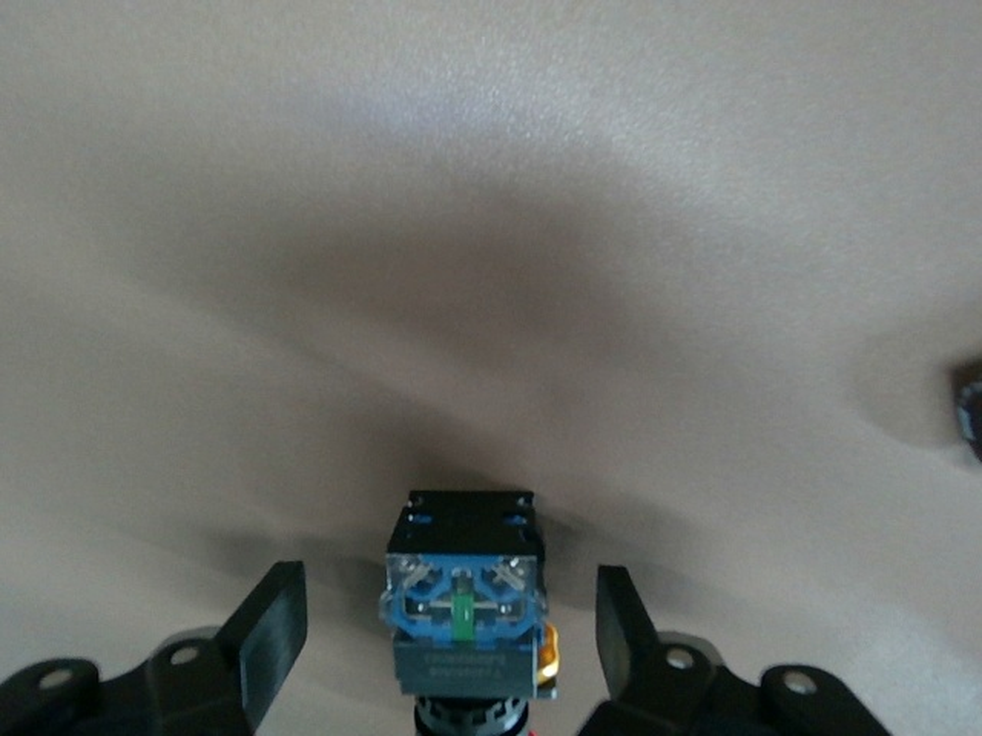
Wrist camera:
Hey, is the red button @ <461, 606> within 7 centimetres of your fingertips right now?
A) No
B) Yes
B)
